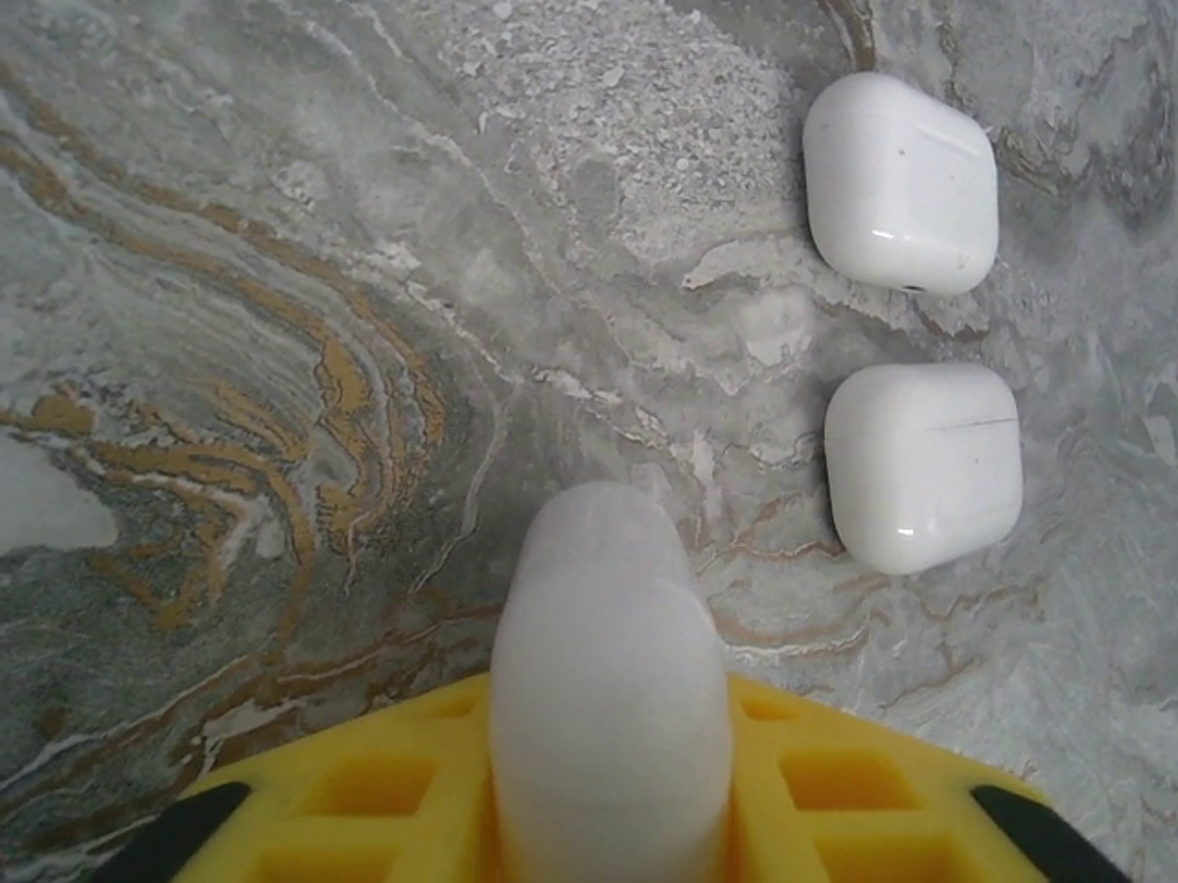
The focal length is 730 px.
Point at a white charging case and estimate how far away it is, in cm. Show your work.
Pixel: (902, 175)
Opposite edges: (900, 81), (900, 287)
Size in pixels = 287 - 81 = 206 px
Physical size ≈ 4.3 cm
Depth = focal length × physical size / size in pixels = 730 × 4.3 / 206 = 15.2 cm
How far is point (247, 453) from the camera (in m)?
0.090
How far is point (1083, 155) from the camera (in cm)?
26.4
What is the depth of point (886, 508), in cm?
14.4
